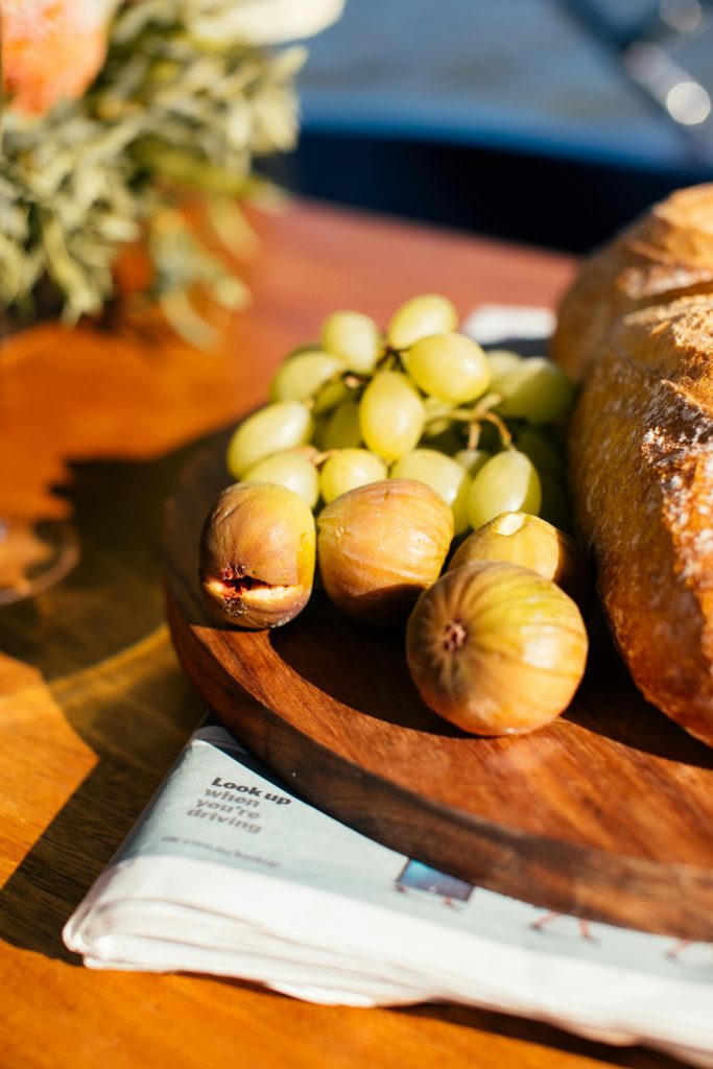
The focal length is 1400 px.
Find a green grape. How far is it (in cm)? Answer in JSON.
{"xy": [391, 414], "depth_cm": 43.6}
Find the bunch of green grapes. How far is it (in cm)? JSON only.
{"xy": [412, 416], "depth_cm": 43.9}
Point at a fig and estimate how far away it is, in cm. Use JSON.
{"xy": [496, 649], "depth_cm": 35.8}
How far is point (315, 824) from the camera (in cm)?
37.6
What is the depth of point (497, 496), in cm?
42.1
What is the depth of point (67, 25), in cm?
54.6
